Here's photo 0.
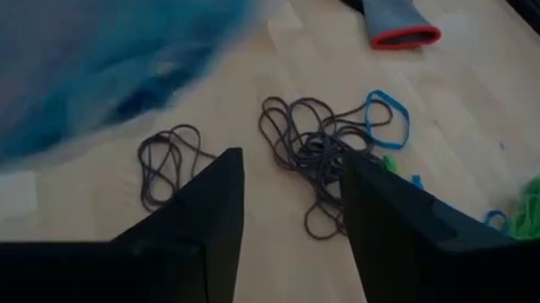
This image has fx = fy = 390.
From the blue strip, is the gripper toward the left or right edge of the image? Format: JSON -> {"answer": "left"}
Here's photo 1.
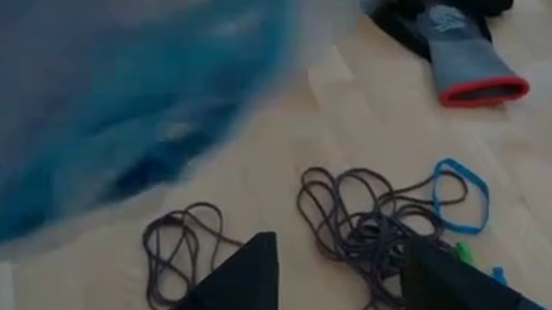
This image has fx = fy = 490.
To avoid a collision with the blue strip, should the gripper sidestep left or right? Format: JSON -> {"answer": "left"}
